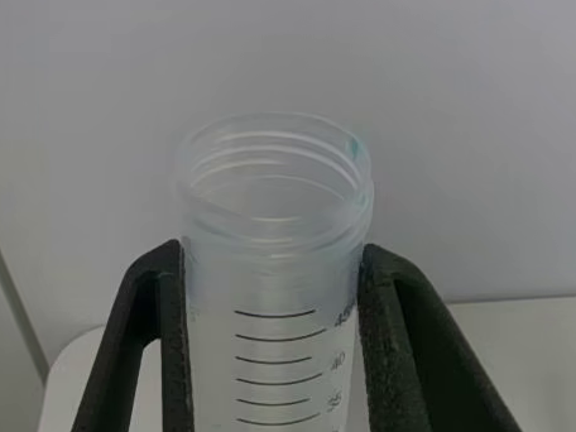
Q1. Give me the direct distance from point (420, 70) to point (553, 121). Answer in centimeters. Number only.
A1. 5.5

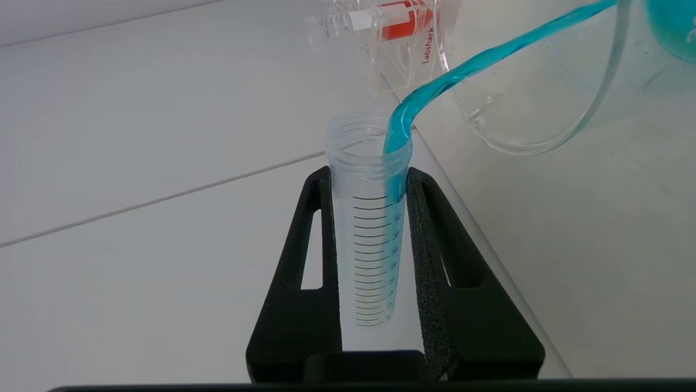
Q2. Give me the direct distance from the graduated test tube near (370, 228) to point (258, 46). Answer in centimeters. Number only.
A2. 49.9

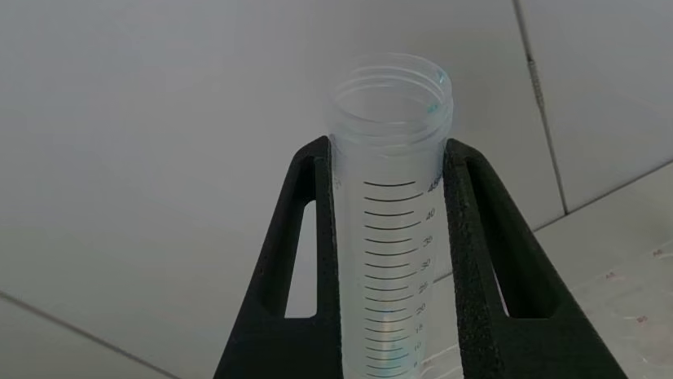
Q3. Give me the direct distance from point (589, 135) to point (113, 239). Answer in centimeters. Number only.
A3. 36.5

